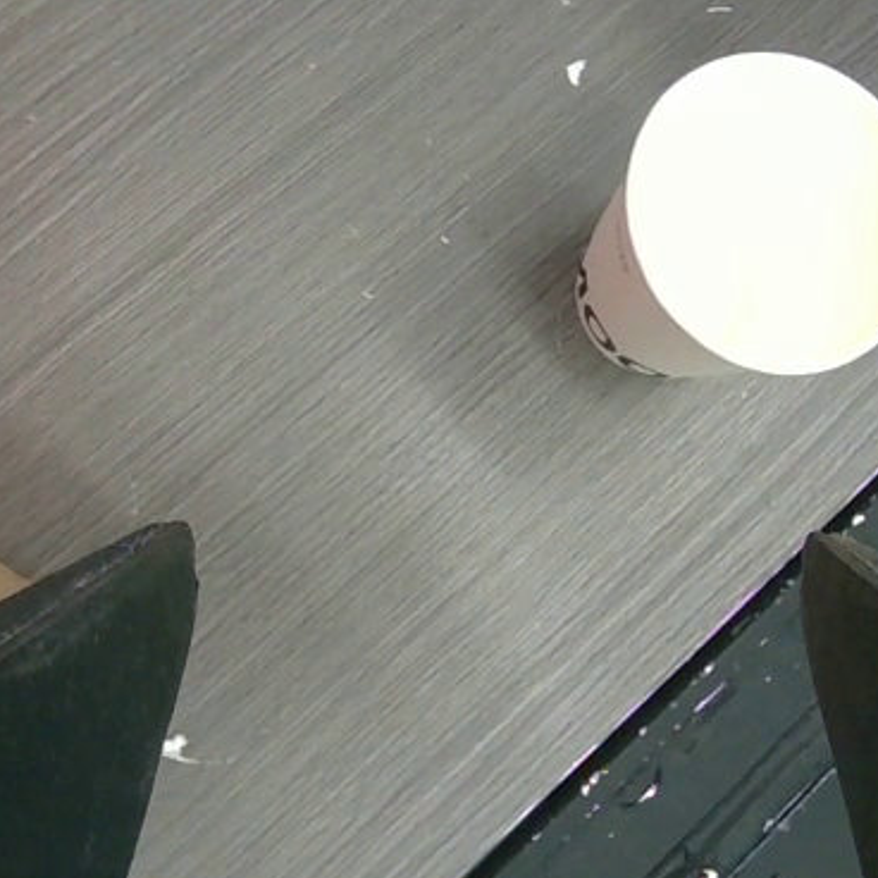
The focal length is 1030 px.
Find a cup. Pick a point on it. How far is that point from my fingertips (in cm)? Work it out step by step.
Where the fingertips would meet: pixel (495, 548), depth: about 14.9 cm
Cup: pixel (755, 261), depth: about 27.5 cm
Forward = object depth - fingertip depth = 27.5 - 14.9 = 12.6 cm
Right of the fingertips: about 6.7 cm
Down from the fingertips: about -6.1 cm
Straight-line distance = sqrt(forward^2 + right^2 + down^2) = sqrt(12.6^2 + 6.7^2 + (-6.1)^2) = 15.5 cm
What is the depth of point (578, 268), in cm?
37.7
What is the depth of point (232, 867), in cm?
34.1
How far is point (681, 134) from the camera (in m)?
0.274
